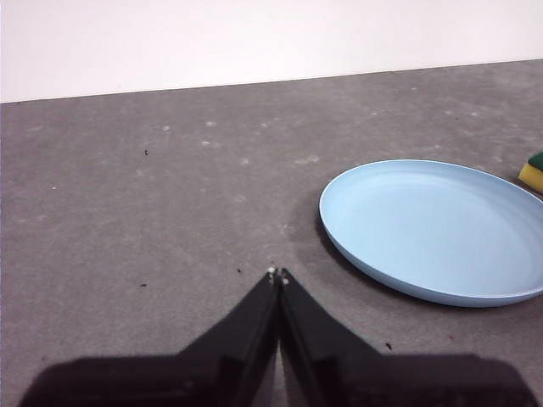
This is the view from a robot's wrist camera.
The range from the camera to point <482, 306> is 10 in.
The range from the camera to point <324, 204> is 14 in.
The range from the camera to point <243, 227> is 14 in.
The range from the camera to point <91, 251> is 13 in.
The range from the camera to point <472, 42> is 34 in.
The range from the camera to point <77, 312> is 11 in.
